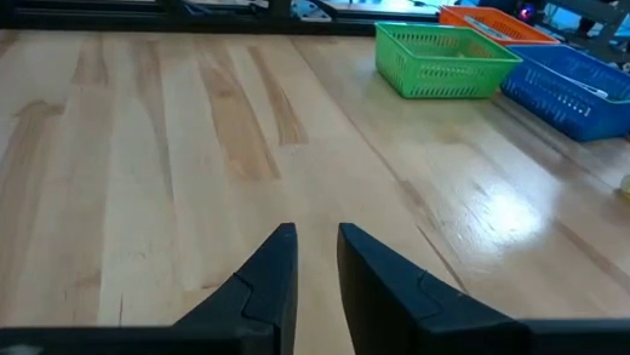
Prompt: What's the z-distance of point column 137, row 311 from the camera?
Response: 20.9 cm.

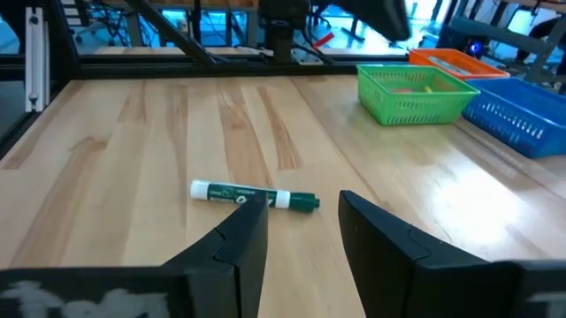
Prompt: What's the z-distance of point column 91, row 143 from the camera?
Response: 33.1 cm.

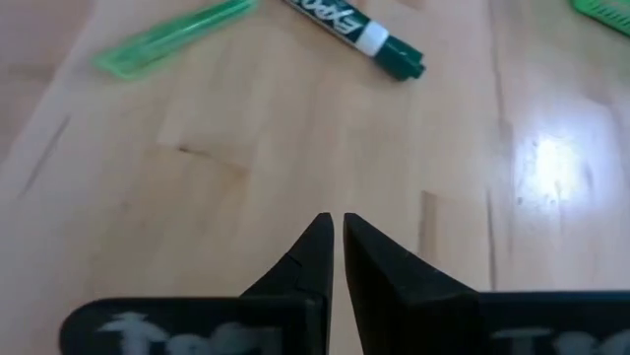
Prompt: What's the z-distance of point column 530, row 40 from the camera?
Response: 24.1 cm.

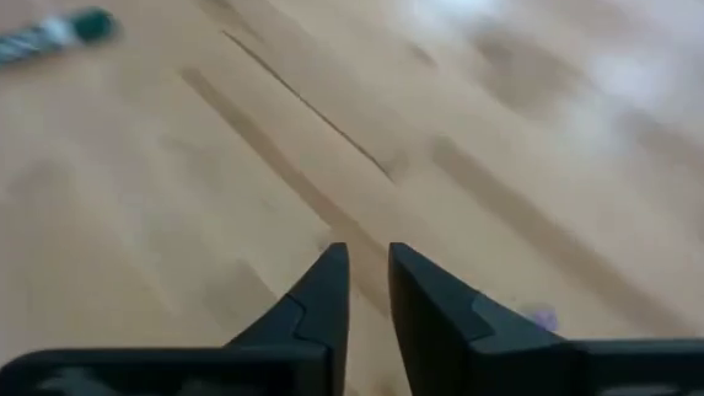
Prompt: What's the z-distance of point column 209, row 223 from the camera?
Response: 21.2 cm.

